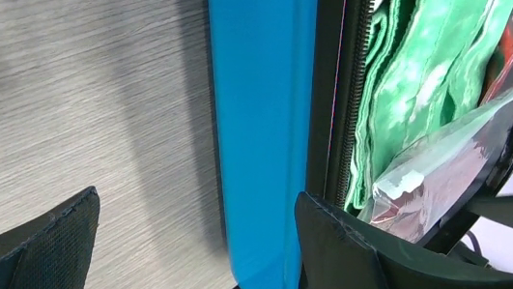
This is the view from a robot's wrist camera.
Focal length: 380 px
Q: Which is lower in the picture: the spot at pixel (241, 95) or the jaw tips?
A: the jaw tips
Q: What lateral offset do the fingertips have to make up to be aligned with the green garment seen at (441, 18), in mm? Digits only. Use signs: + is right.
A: +121
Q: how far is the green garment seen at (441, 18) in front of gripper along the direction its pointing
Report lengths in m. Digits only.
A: 0.089
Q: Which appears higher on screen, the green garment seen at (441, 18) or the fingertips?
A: the green garment seen at (441, 18)
